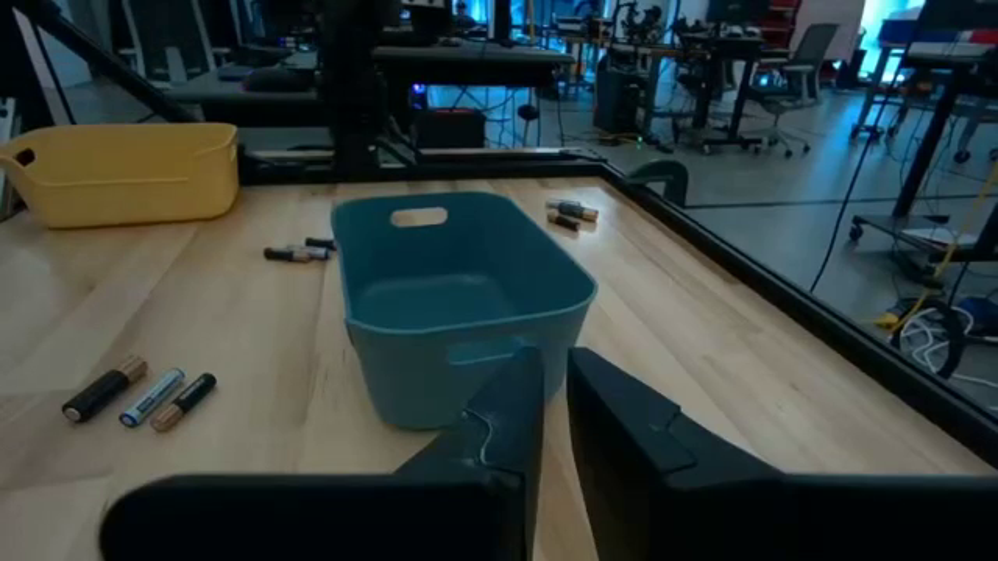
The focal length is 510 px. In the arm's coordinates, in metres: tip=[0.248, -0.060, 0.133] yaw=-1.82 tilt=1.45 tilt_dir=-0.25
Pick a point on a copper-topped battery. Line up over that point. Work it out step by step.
Copper-topped battery: at (99, 395)
Spot straight below the gripper: below the image
Error right in the image ~ -0.245 m
Error up in the image ~ 0.143 m
Image right, in the arm's axes = (cos(yaw), sin(yaw)) = (cos(-1.82), sin(-1.82)) = (-0.247, -0.969)
Image up, in the arm's axes = (-sin(yaw), cos(yaw)) = (0.969, -0.247)
Move = error right * image right + error up * image up = -0.245 * (-0.247, -0.969) + 0.143 * (0.969, -0.247) = (0.199, 0.202) m
Target = tip + move = (0.248, -0.060) + (0.199, 0.202) = (0.447, 0.142) m
Length of the move = sqrt(0.199**2 + 0.202**2) = 0.284 m
Lined up to begin with (within 0.02 m)? 0.284 >= 0.02, so no
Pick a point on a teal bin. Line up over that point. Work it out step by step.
Teal bin: at (465, 289)
Spot straight below the gripper: below the image
Error right in the image ~ -0.040 m
Error up in the image ~ 0.297 m
Image right, in the arm's axes = (cos(yaw), sin(yaw)) = (cos(-1.82), sin(-1.82)) = (-0.247, -0.969)
Image up, in the arm's axes = (-sin(yaw), cos(yaw)) = (0.969, -0.247)
Move = error right * image right + error up * image up = -0.040 * (-0.247, -0.969) + 0.297 * (0.969, -0.247) = (0.298, -0.035) m
Target = tip + move = (0.248, -0.060) + (0.298, -0.035) = (0.546, -0.095) m
Length of the move = sqrt(0.298**2 + (-0.035)**2) = 0.300 m
Lined up to begin with (within 0.02 m)? 0.300 >= 0.02, so no
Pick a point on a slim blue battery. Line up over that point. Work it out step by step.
Slim blue battery: at (172, 379)
Spot straight below the gripper: below the image
Error right in the image ~ -0.213 m
Error up in the image ~ 0.161 m
Image right, in the arm's axes = (cos(yaw), sin(yaw)) = (cos(-1.82), sin(-1.82)) = (-0.247, -0.969)
Image up, in the arm's axes = (-sin(yaw), cos(yaw)) = (0.969, -0.247)
Move = error right * image right + error up * image up = -0.213 * (-0.247, -0.969) + 0.161 * (0.969, -0.247) = (0.209, 0.167) m
Target = tip + move = (0.248, -0.060) + (0.209, 0.167) = (0.457, 0.107) m
Length of the move = sqrt(0.209**2 + 0.167**2) = 0.268 m
Lined up to begin with (within 0.02 m)? 0.268 >= 0.02, so no
